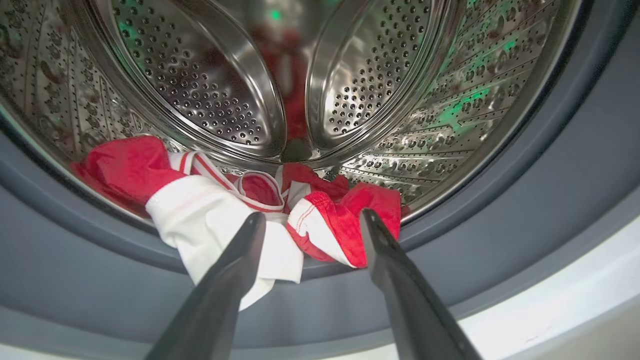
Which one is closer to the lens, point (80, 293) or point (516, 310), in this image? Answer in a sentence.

It looks like point (80, 293) is nearer.

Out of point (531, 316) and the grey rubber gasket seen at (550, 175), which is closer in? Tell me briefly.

the grey rubber gasket seen at (550, 175)

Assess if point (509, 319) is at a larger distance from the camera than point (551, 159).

Yes

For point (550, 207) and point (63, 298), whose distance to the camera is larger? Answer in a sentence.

Point (550, 207) is further away.

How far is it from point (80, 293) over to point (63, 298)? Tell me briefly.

About 0.9 cm.

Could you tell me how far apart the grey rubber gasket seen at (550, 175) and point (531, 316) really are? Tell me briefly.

10.3 cm or so.

